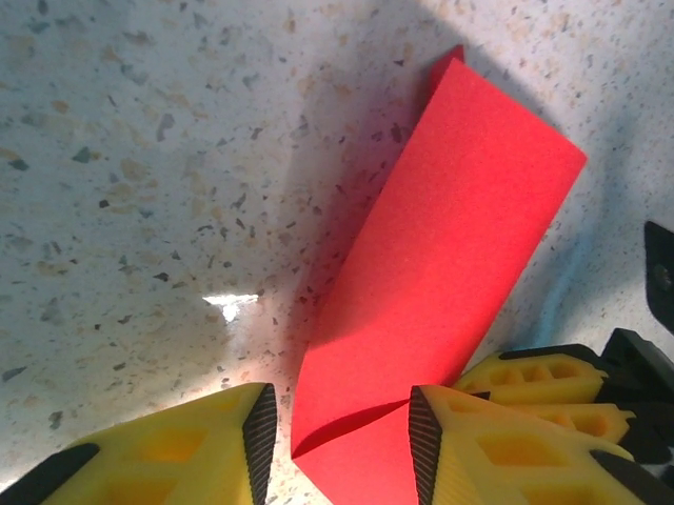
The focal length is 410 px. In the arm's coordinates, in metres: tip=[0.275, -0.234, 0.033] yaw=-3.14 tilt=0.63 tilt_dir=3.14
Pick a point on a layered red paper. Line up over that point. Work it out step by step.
Layered red paper: at (482, 176)
Spot straight below the gripper: (298, 354)
Offset right in the image ~ 0.055 m
Offset up in the image ~ 0.041 m
Image right, in the arm's axes = (cos(yaw), sin(yaw)) = (cos(-3.14), sin(-3.14)) = (-1.000, -0.002)
Image up, in the arm's axes = (-sin(yaw), cos(yaw)) = (0.002, -1.000)
Move = offset right * image right + offset up * image up = 0.055 * (-1.000, -0.002) + 0.041 * (0.002, -1.000) = (-0.055, -0.041) m
Goal = tip + move = (0.275, -0.234) + (-0.055, -0.041) = (0.220, -0.275) m
Distance to move = sqrt((-0.055)**2 + (-0.041)**2) = 0.069 m
Lined up to begin with (within 0.02 m)? 0.069 >= 0.02, so no
